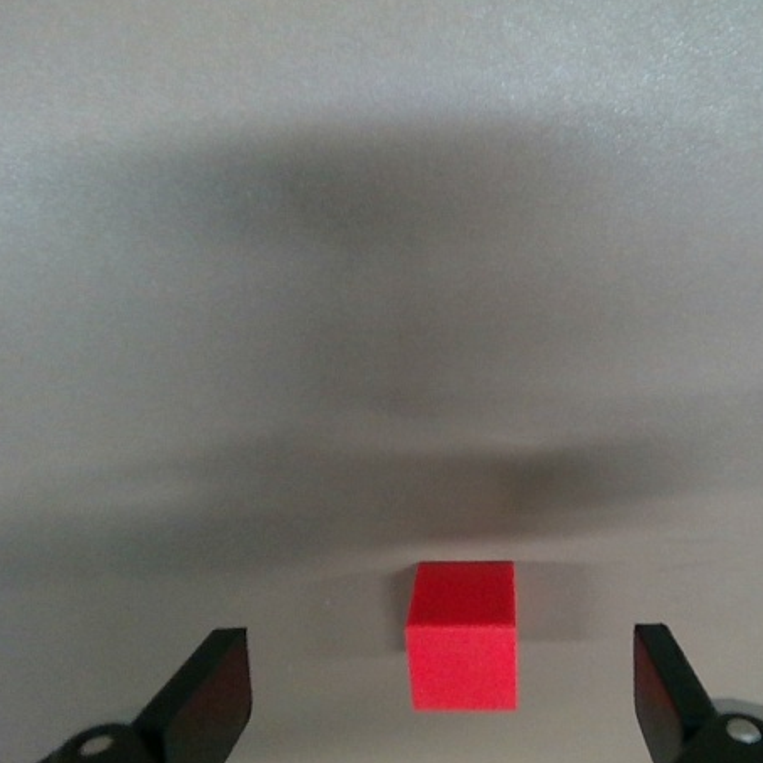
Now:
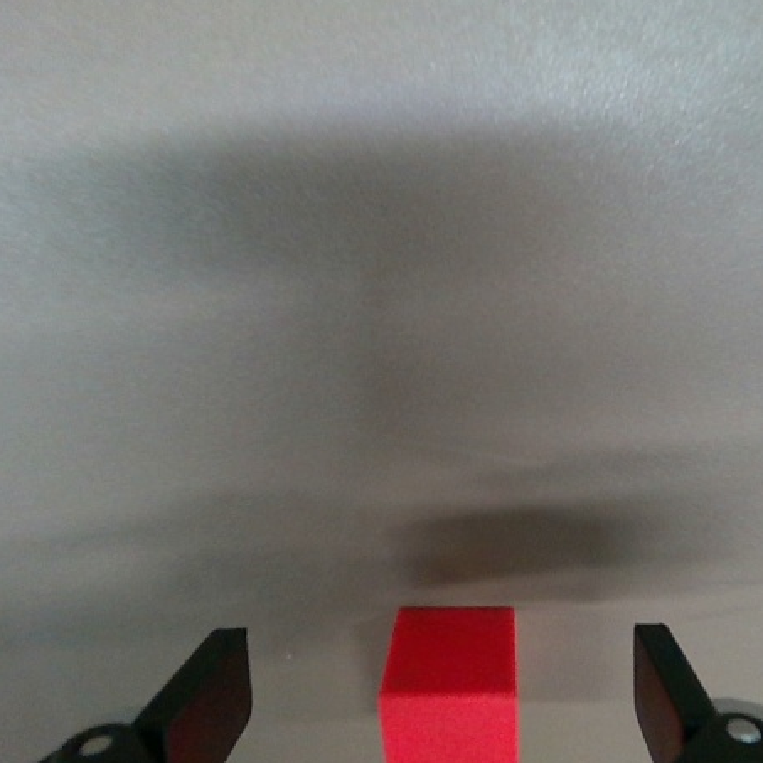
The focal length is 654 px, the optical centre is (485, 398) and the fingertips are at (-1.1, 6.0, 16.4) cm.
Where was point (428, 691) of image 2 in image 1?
[444, 622]
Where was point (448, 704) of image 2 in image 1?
[460, 632]
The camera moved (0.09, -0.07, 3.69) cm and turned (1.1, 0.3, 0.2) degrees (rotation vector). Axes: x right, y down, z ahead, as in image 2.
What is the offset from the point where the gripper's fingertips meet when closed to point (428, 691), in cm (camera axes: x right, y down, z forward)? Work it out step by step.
Same point in image 1: (444, 622)
Lens distortion: small
Without the rotation = (444, 622) rotated by (-1.1, -0.3, -0.2) degrees = (441, 636)
Shift in y = 636 - 691 = -55 px
Pixels from centre = 636 - 398 = 238 px
Depth = (focal length × move down - pixels from centre × move ahead) / shift = (654 × (-0.07) - 238 × 3.69) / (-55) = (-45.78 - 878.22) / (-55) = -924 / (-55) = 16.8 cm
Right of the camera = (x - centre x) × depth / focal length = (428 - 485) × 16.8 / 654 = -1.5 cm
Down from the camera = (y - centre y) × depth / focal length = (691 - 398) × 16.8 / 654 = 7.5 cm
From the fingertips = (right, down, depth) - fingertips = (-1.5, 7.5, 16.8) - (-1.1, 6.0, 16.4) = (-0.4, 1.5, 0.4) cm
Is that point where the fingertips would close? maybe
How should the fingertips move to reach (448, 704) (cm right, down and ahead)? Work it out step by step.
Same point in image 1: (460, 632)
Lens distortion: small
Without the rotation = (460, 632) rotated by (-1.1, -0.3, -0.2) degrees = (457, 646)
Shift in y = 646 - 704 = -58 px
Pixels from centre = 646 - 398 = 248 px
Depth = (focal length × move down - pixels from centre × move ahead) / shift = (654 × (-0.07) - 248 × 3.69) / (-58) = (-45.78 - 915.12) / (-58) = -960.9 / (-58) = 16.6 cm
Right of the camera = (x - centre x) × depth / focal length = (448 - 485) × 16.6 / 654 = -0.9 cm
Down from the camera = (y - centre y) × depth / focal length = (704 - 398) × 16.6 / 654 = 7.8 cm
From the fingertips = (right, down, depth) - fingertips = (-0.9, 7.8, 16.6) - (-1.1, 6.0, 16.4) = (0.2, 1.8, 0.2) cm
Is that point where the fingertips would close? no
